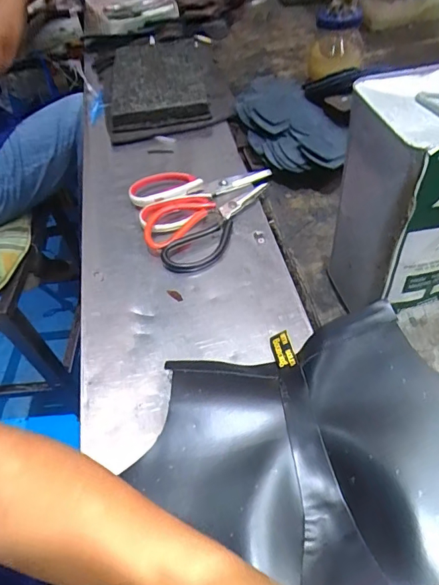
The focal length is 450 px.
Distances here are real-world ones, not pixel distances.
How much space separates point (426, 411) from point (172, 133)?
1.886 feet

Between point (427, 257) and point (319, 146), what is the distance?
0.274 metres

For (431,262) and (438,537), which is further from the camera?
(431,262)

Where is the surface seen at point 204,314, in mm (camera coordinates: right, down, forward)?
(-17, 25, 516)

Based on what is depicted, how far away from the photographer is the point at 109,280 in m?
0.556

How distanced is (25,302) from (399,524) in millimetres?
1546

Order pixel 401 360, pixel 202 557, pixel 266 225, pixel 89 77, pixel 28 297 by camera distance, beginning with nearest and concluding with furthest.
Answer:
pixel 202 557, pixel 401 360, pixel 266 225, pixel 89 77, pixel 28 297

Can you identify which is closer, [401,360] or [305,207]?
[401,360]

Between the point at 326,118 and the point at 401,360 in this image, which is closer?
the point at 401,360

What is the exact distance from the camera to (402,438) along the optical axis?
1.159 ft

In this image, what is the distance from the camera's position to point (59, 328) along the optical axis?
1.681m

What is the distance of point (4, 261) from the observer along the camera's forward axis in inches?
38.09

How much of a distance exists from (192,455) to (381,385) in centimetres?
17.2

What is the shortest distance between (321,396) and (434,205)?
0.184 meters

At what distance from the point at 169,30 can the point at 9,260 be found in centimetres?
56.4

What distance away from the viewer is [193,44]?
0.852 m

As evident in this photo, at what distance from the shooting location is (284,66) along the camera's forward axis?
2.786ft

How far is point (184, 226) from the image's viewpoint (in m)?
0.589

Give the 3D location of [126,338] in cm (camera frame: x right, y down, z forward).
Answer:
(-10.2, 5.1, 49.7)

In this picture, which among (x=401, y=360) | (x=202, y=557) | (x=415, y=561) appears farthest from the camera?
(x=401, y=360)

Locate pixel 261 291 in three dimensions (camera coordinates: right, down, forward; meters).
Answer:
(0.048, -0.001, 0.518)

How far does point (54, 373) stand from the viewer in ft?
3.765

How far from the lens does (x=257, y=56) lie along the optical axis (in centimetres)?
85.9
